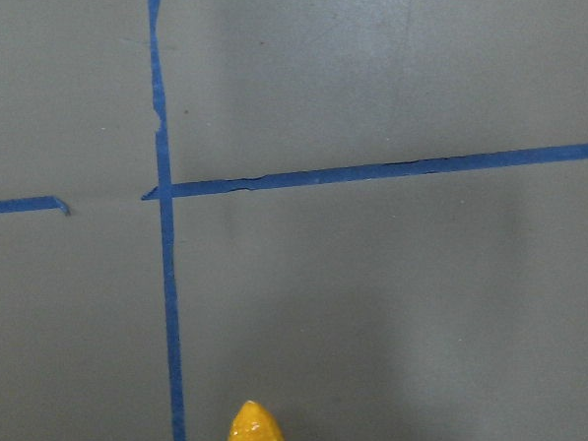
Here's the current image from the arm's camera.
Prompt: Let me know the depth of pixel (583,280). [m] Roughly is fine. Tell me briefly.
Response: The depth of pixel (583,280) is 0.30 m.

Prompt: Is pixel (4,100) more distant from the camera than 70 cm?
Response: No

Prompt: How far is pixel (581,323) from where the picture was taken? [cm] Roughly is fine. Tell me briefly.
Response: The distance between the lens and pixel (581,323) is 30 cm.

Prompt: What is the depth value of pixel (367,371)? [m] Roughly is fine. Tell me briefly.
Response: Pixel (367,371) appears at a camera distance of 0.32 m.

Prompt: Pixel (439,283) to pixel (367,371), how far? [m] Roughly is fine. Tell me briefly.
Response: Measured in 3D, the distance from pixel (439,283) to pixel (367,371) is 0.08 m.

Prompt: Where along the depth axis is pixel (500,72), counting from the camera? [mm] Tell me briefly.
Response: Looking through the camera, pixel (500,72) is about 305 mm away.

